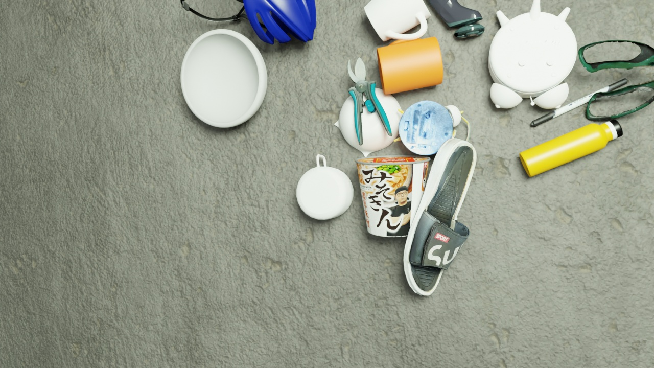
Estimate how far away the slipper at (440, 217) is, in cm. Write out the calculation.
Edge pixels: (470, 144), (415, 293)
Actual size across the view: about 25.5 cm
Apparent size = sqrt((470 - 415)^2 + (293 - 144)^2) = 159 px
Focal length: about 470 px
Distance from the camera = focal length * actual size / apparent size = 470 * 25.5 / 159 = 75.4 cm
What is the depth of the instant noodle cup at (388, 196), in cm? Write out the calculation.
Edge pixels: (393, 156), (393, 237)
Actual size across the view: about 13.6 cm
Apparent size = 237 - 156 = 81 px
Distance from the camera = focal length * actual size / apparent size = 470 * 13.6 / 81 = 78.9 cm
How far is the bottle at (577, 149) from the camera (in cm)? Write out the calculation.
Edge pixels: (522, 166), (620, 126)
Actual size across the view: about 16.5 cm
Apparent size = sqrt((620 - 522)^2 + (166 - 126)^2) = 106 px
Distance from the camera = focal length * actual size / apparent size = 470 * 16.5 / 106 = 73.2 cm
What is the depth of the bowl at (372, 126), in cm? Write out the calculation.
Edge pixels: (392, 95), (352, 147)
Actual size across the view: about 11.4 cm
Apparent size = sqrt((392 - 352)^2 + (147 - 95)^2) = 66 px
Distance from the camera = focal length * actual size / apparent size = 470 * 11.4 / 66 = 81.2 cm
